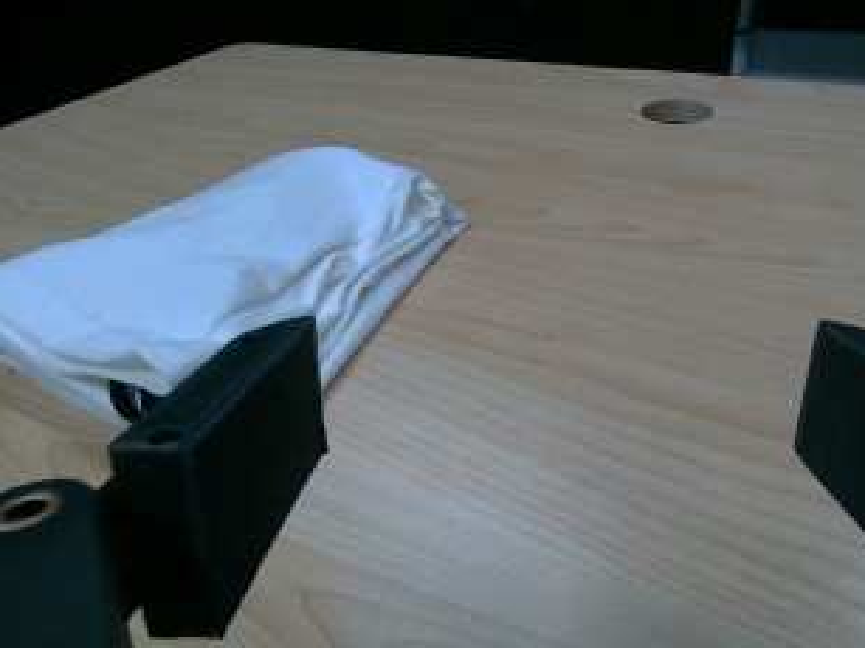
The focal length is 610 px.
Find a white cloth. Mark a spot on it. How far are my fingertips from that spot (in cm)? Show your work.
Where the fingertips would meet: at (551, 345), depth ≈ 11.2 cm
White cloth: at (316, 232), depth ≈ 28.4 cm
Forward = object depth − fingertip depth = 28.4 − 11.2 = 17.2 cm
Right of the fingertips ≈ -9.5 cm
Down from the fingertips ≈ -4.2 cm
Straight-line distance = √(forward² + right² + down²) = √(17.2² + (-9.5)² + (-4.2)²) = 20.1 cm
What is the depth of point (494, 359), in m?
0.245
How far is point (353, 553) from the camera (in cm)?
18.2
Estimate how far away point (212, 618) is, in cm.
6.8
